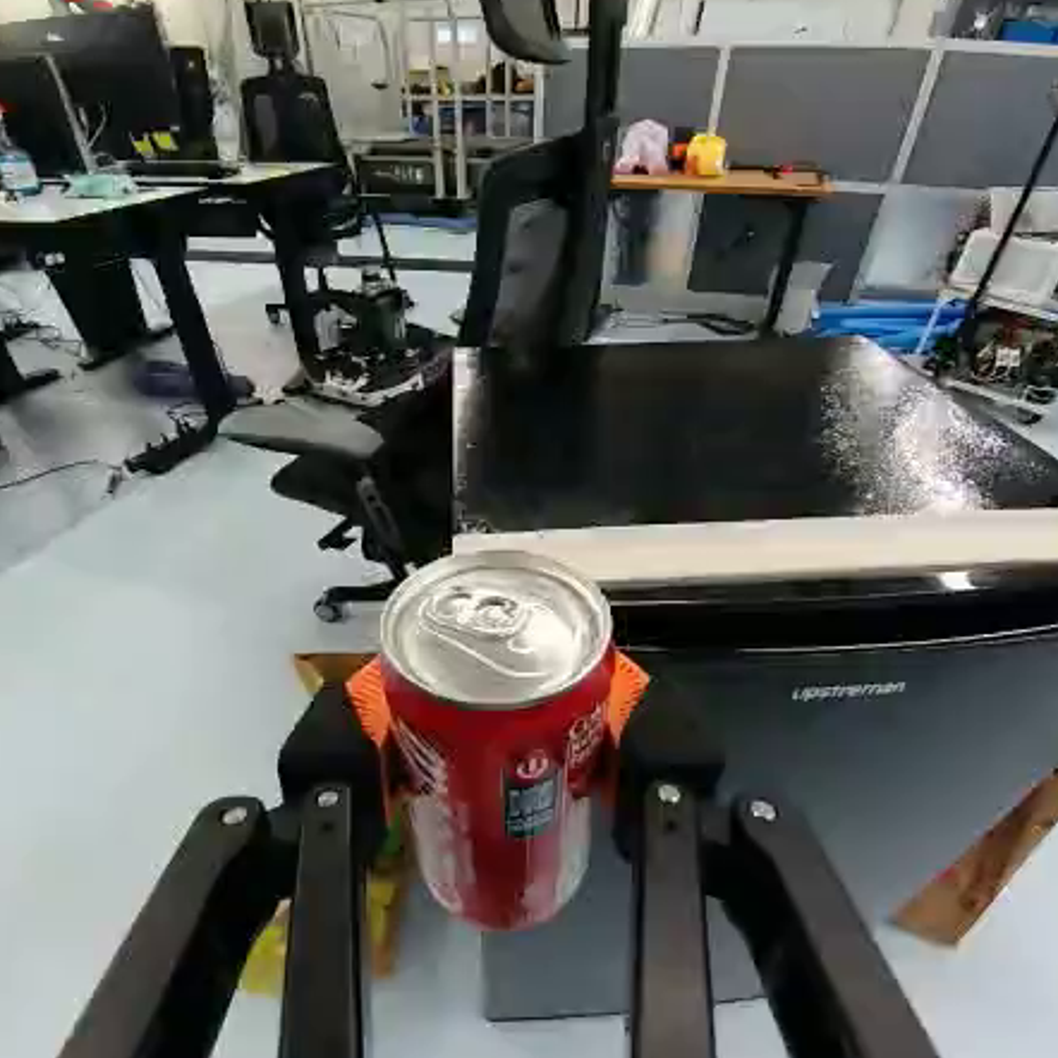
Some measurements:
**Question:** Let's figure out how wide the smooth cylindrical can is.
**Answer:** 0.051 metres

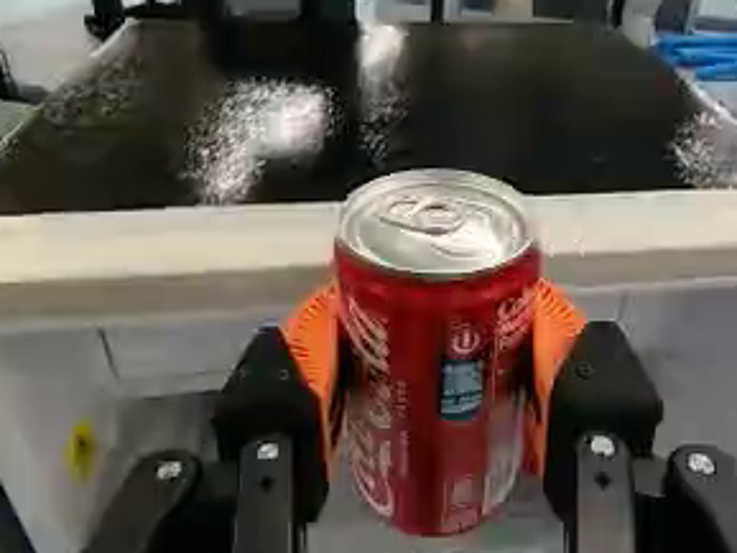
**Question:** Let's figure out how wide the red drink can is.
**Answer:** 0.043 metres

